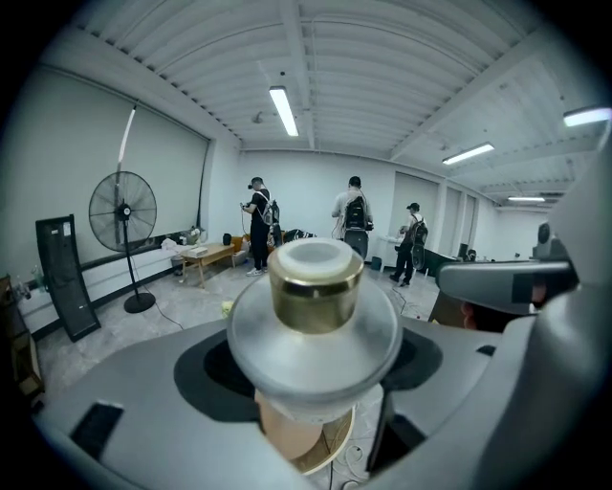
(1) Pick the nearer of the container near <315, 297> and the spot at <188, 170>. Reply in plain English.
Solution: The container near <315, 297> is the nearer one.
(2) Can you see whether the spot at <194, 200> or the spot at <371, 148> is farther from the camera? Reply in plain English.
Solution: The spot at <371, 148>, it's more distant.
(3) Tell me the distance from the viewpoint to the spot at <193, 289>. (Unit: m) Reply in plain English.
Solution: About 1.57 meters from the camera.
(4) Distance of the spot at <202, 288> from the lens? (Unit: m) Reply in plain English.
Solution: I'd say 1.64 meters.
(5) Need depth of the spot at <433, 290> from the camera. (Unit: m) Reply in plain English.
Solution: 2.22 meters from the camera.
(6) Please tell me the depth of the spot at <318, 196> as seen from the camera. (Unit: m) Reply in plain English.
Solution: Approximately 3.34 meters.
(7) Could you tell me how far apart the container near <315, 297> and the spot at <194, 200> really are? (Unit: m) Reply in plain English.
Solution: ~3.39 meters
